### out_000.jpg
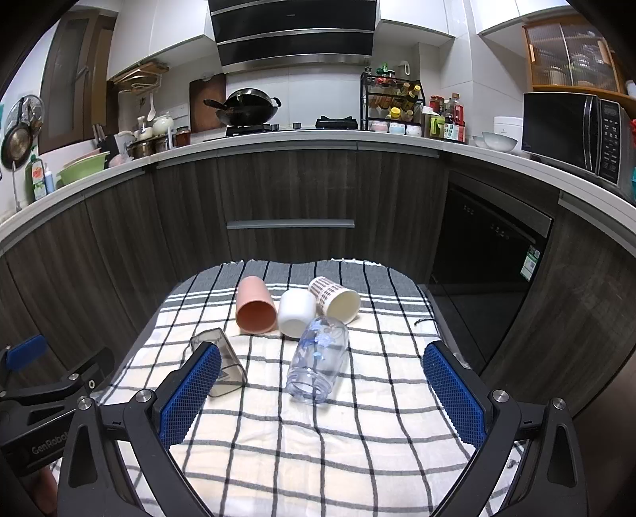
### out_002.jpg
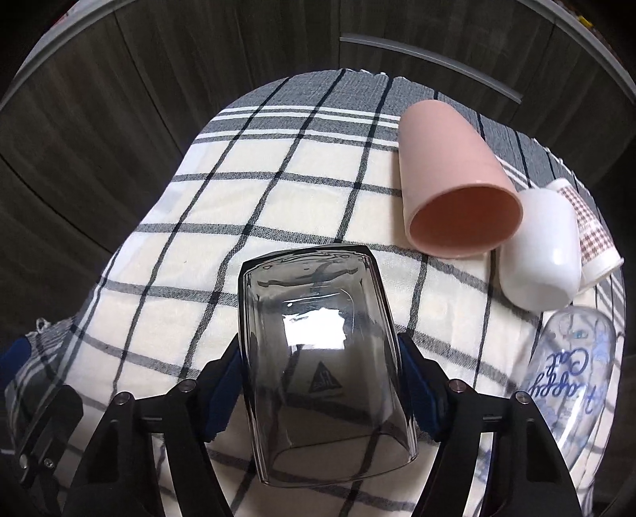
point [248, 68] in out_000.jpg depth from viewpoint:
1081 mm.
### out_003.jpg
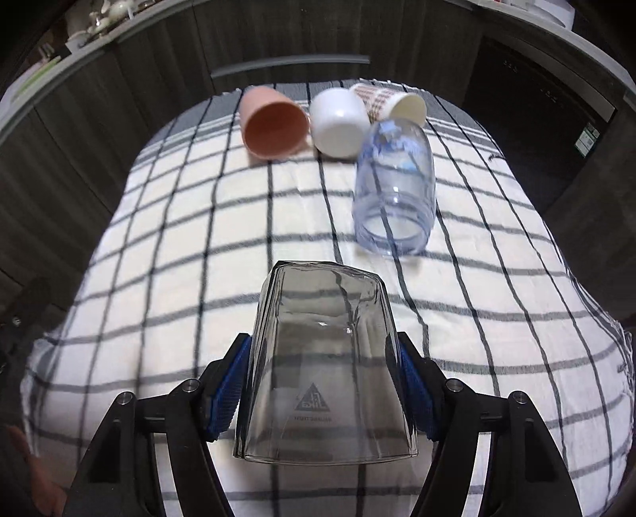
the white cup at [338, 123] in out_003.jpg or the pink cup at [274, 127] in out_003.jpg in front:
The white cup.
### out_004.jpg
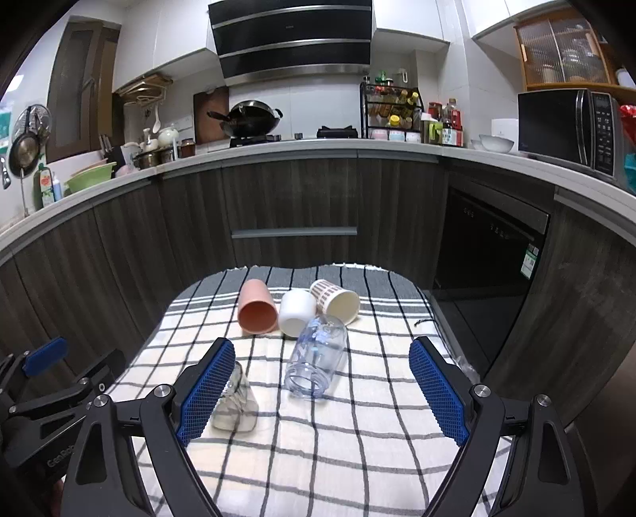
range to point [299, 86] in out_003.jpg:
359 mm.
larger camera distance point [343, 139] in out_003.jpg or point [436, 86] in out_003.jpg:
Point [436, 86] in out_003.jpg.
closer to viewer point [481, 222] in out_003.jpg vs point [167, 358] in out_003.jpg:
Point [167, 358] in out_003.jpg.
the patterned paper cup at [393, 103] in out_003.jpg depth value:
215 mm.
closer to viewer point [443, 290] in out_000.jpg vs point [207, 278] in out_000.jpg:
Point [207, 278] in out_000.jpg.
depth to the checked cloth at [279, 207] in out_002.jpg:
170 mm.
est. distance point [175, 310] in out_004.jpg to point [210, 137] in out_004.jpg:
1399 mm.
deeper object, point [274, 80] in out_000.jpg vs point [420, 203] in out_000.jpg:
Point [274, 80] in out_000.jpg.
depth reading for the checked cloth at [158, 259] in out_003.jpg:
205 mm.
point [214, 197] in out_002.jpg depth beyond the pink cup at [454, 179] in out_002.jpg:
78 mm.
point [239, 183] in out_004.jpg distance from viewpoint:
1006 mm.
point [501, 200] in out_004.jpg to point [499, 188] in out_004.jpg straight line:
40 mm.
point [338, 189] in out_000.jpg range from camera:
1000 mm.
